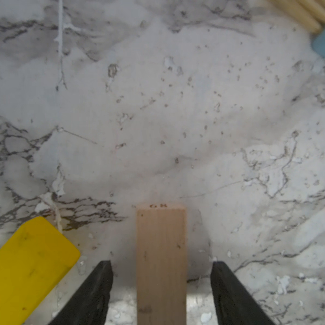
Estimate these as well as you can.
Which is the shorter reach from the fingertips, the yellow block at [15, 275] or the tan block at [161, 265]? The tan block.
